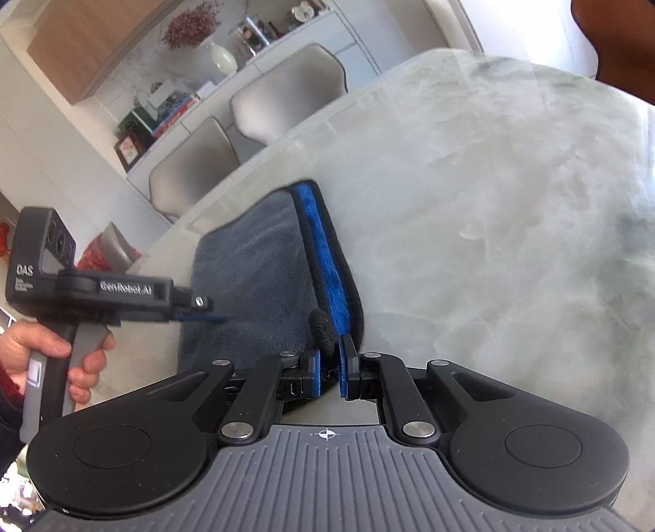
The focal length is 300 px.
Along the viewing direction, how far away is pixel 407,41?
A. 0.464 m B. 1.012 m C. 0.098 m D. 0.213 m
B.

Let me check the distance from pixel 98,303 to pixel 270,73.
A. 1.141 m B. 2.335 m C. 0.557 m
A.

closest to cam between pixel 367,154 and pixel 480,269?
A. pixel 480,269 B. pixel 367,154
A.

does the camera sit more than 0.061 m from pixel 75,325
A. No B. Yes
B.

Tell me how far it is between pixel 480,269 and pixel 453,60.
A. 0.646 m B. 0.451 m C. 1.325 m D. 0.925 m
B.

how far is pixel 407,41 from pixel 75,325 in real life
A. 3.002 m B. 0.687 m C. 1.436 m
C.

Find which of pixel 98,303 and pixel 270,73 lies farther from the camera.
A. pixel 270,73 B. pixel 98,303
A.

